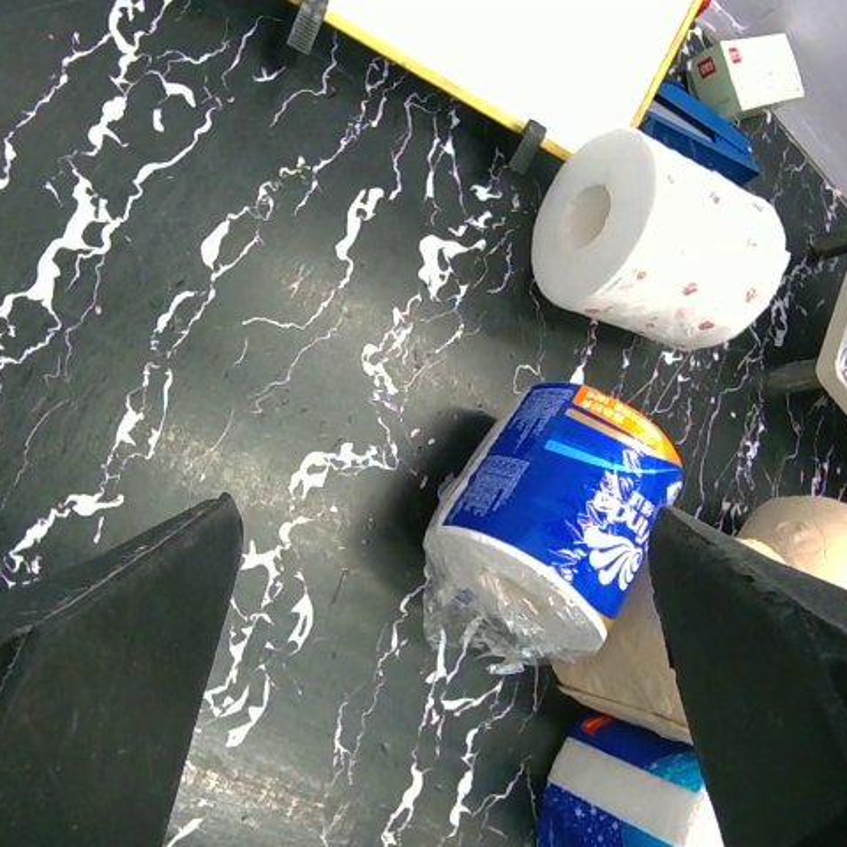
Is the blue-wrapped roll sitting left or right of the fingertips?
right
